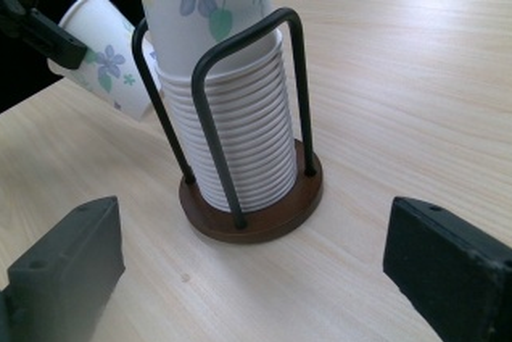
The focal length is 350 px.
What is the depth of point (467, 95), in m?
0.281
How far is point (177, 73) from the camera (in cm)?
17.4
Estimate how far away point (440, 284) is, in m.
0.078
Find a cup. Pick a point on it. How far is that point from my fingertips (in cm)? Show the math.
Where the fingertips would meet: at (249, 213), depth ≈ 11.2 cm
Cup: at (107, 75), depth ≈ 25.9 cm
Forward = object depth - fingertip depth = 25.9 - 11.2 = 14.7 cm
Right of the fingertips ≈ -9.4 cm
Down from the fingertips ≈ -9.4 cm
Distance = √(forward² + right² + down²) = √(14.7² + (-9.4)² + (-9.4)²) = 19.8 cm
